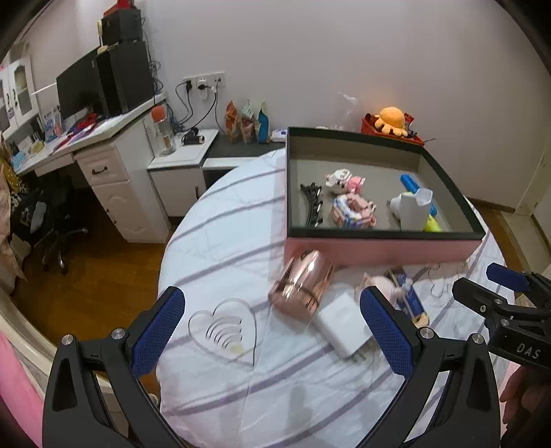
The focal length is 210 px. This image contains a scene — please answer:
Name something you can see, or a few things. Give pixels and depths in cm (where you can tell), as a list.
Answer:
- white charger (346, 326): 16.2 cm
- monitor (78, 85)
- black hair clip (311, 203): 27.1 cm
- chair (55, 220)
- white cup (411, 208): 22.2 cm
- rose-gold cup (301, 286): 17.2 cm

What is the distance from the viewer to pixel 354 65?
0.814 m

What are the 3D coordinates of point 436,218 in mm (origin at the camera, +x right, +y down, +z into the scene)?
(272, -13, 271)

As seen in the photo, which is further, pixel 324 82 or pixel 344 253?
pixel 324 82

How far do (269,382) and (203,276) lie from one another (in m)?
0.128

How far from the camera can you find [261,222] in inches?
10.59

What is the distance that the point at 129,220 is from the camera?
0.994 metres

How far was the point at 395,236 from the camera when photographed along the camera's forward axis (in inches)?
7.37

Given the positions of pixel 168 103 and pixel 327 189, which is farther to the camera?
pixel 168 103

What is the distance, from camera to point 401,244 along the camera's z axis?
195mm

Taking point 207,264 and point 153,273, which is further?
point 153,273

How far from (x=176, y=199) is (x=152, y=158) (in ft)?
0.874

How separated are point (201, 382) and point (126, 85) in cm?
113.3

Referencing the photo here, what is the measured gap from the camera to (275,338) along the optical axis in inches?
6.87

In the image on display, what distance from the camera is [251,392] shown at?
5.51 inches

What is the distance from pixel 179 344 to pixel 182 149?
1.052 metres

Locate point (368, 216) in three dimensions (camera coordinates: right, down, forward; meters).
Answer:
(0.121, -0.013, 0.241)

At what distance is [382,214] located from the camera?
27.5 centimetres
